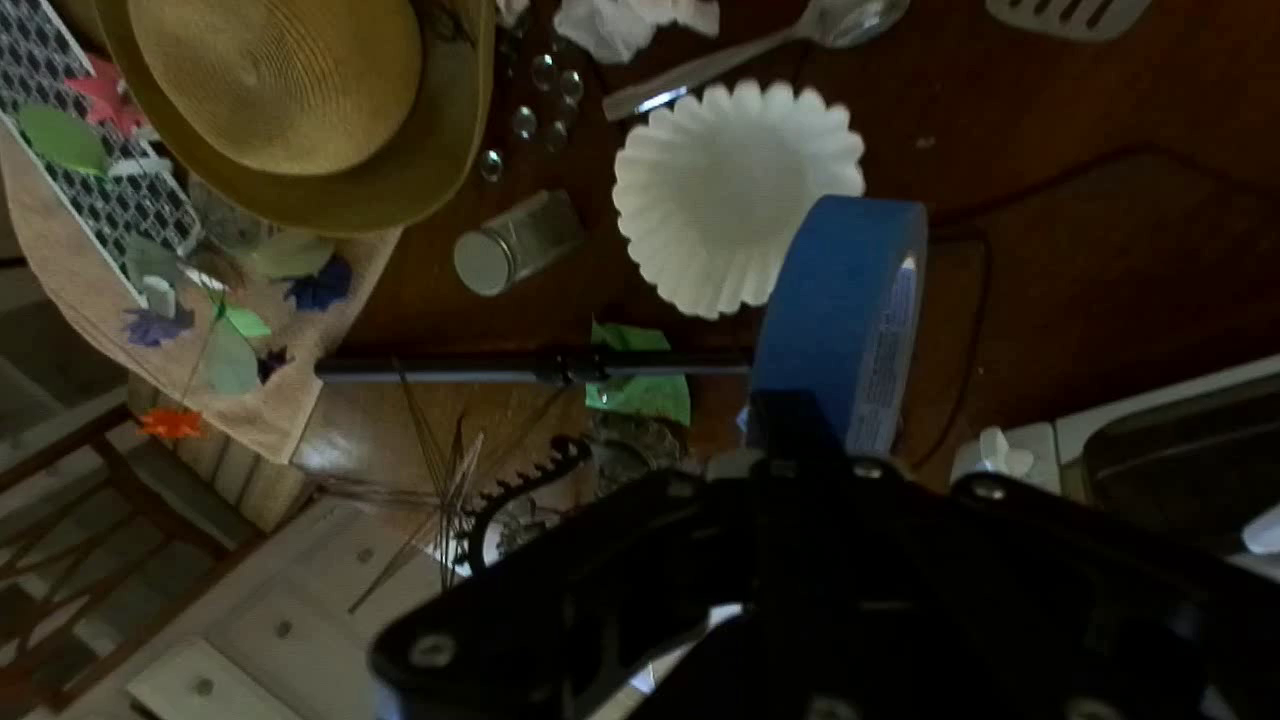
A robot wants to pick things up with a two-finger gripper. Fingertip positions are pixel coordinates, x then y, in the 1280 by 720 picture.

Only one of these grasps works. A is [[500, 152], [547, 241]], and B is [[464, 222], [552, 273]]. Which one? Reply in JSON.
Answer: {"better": "B", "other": "slips"}

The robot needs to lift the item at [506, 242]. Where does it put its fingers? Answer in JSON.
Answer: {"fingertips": [[480, 209], [528, 291]]}

